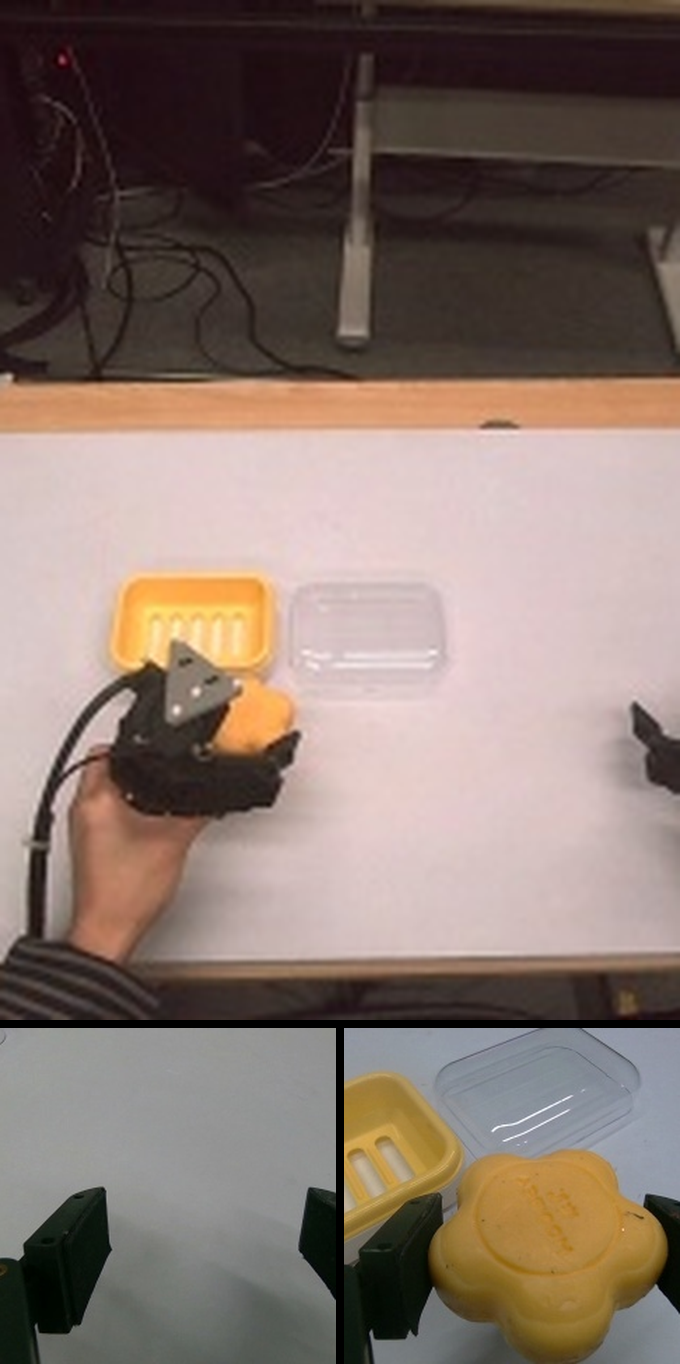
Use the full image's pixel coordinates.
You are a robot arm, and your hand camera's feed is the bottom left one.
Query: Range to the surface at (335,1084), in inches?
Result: 8.3in
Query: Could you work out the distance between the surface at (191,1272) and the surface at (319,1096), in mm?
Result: 158mm
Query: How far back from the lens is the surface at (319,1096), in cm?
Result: 20.0cm
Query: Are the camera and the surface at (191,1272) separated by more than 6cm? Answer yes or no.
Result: Yes
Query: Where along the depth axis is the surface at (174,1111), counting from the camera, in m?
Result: 0.177m
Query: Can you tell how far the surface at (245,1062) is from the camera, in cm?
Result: 21.8cm
